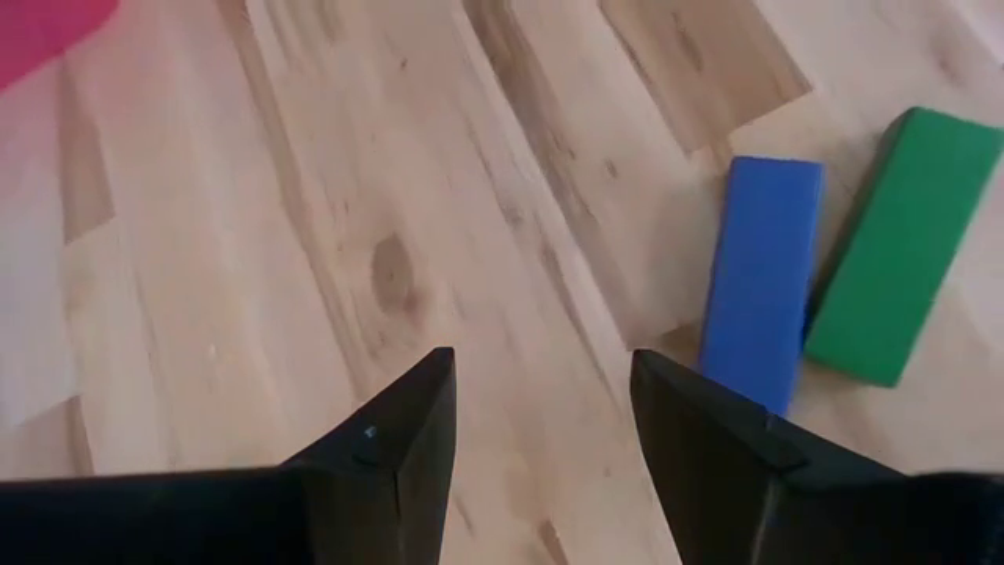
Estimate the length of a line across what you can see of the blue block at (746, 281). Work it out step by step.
Actual size ≈ 2.5 cm
Endpoints: (712, 276), (808, 290)
Size in pixels = √((808 − 712)² + (290 − 276)²) = 97 px
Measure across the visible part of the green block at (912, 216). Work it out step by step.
Actual size ≈ 7.3 cm
Endpoints: (847, 370), (955, 118)
Size in pixels = √((955 − 847)² + (370 − 118)²) = 274 px
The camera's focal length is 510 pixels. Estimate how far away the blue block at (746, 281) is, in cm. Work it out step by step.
Distance from the camera = focal length × actual size / size in pixels = 510 × 2.5 / 97 = 13.1 cm
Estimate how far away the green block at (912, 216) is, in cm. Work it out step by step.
Distance from the camera = focal length × actual size / size in pixels = 510 × 7.3 / 274 = 13.6 cm
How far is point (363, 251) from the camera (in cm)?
19.2
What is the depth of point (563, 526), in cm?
15.8
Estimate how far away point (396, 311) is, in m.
0.185
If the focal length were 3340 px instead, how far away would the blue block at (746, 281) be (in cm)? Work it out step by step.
Distance from the camera = focal length × actual size / size in pixels = 3340 × 2.5 / 97 = 86.1 cm
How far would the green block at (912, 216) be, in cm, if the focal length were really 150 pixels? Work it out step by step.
Distance from the camera = focal length × actual size / size in pixels = 150 × 7.3 / 274 = 4.0 cm
